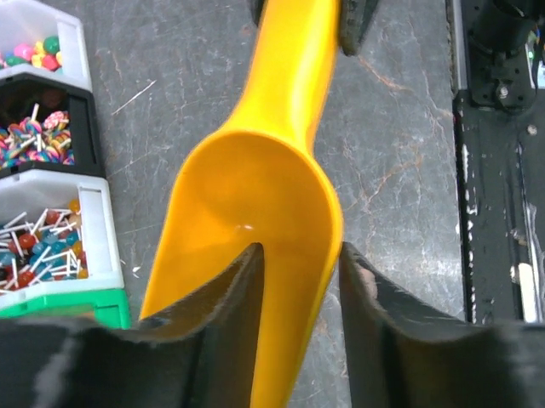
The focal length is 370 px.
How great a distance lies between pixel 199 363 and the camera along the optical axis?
0.056 metres

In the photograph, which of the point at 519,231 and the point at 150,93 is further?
the point at 150,93

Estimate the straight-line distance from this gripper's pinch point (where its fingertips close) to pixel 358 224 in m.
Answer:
0.244

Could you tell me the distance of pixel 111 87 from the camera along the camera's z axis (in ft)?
1.589

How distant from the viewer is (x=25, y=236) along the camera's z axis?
39.1 centimetres

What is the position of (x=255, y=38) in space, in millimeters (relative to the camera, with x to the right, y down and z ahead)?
(-21, -218, 488)

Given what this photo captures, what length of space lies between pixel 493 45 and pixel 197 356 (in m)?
0.494

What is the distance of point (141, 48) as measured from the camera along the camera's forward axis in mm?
504

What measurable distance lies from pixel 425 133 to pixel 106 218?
0.355 metres

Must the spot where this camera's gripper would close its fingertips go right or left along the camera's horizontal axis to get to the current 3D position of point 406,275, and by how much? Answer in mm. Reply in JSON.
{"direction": "right", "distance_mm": 122}

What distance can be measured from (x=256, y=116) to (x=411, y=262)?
0.301m

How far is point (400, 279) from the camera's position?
35.4 cm

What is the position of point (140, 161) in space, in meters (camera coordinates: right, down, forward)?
(-0.152, -0.050, 0.439)

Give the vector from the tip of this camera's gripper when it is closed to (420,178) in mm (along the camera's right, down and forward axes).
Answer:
(150, -46, 240)

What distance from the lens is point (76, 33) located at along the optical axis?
18.91 inches

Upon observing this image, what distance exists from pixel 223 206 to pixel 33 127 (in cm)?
39.6

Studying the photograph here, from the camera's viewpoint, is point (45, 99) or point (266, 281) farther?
point (45, 99)

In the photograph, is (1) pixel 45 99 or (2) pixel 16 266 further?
(1) pixel 45 99

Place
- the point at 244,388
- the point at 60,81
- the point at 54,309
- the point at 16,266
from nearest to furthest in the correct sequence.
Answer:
the point at 244,388, the point at 54,309, the point at 16,266, the point at 60,81

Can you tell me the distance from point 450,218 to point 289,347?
303 millimetres

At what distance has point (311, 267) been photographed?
0.413ft

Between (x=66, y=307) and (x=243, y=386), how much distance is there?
0.287m

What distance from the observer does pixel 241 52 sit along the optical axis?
1.582ft

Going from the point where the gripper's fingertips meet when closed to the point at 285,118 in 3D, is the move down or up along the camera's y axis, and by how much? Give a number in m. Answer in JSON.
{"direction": "up", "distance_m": 0.044}

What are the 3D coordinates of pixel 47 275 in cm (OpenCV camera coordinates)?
(-22.2, 7.1, 38.2)

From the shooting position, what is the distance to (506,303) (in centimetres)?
33.1

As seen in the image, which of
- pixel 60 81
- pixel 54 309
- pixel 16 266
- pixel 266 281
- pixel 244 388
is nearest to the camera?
pixel 244 388
